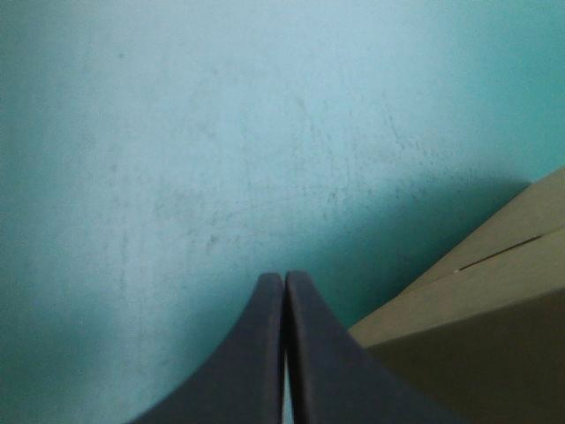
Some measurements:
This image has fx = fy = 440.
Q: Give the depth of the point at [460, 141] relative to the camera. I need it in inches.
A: It's about 18.3 inches away.
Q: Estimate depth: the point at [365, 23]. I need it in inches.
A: The camera is 17.5 inches from the point at [365, 23].
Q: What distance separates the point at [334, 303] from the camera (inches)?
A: The depth is 13.3 inches.
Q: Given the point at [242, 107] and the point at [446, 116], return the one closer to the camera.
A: The point at [242, 107], by the look of it.
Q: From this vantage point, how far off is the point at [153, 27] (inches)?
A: The point at [153, 27] sits about 13.0 inches away.
